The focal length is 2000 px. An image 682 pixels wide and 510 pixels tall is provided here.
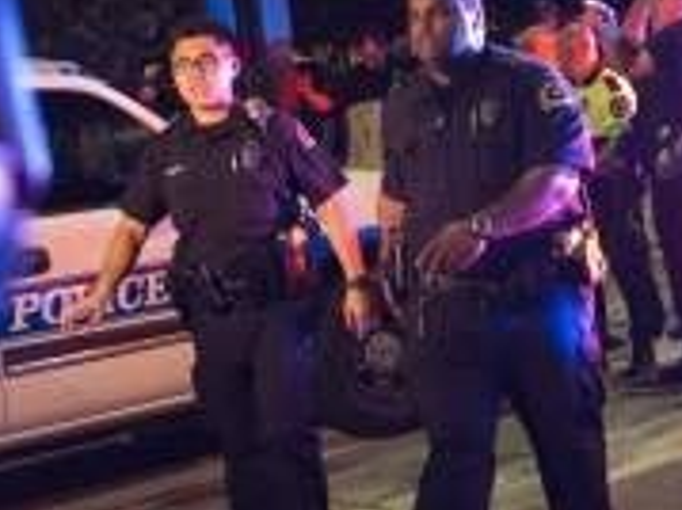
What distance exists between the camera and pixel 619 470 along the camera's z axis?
6.79 metres

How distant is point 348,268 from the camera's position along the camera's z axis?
558cm

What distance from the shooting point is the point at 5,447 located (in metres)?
7.68

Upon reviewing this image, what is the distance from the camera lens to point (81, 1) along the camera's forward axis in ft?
88.3

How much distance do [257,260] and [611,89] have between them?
3662 mm

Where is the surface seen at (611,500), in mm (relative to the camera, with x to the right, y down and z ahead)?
(807, 733, 5945)

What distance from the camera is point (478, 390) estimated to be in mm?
5094

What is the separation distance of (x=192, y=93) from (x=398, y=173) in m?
0.69

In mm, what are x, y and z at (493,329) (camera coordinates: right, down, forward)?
(392, 190, 5121)

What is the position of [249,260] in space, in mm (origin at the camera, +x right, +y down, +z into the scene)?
(-253, 15, 5630)

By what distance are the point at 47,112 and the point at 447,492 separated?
10.9ft

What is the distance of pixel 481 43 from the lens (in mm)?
5293

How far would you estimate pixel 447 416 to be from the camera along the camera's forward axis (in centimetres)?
505

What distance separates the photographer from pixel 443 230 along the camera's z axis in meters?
5.14

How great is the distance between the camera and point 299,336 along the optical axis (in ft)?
18.6

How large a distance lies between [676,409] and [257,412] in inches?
101

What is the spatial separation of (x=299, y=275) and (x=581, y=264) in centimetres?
86

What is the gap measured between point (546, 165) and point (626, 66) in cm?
451
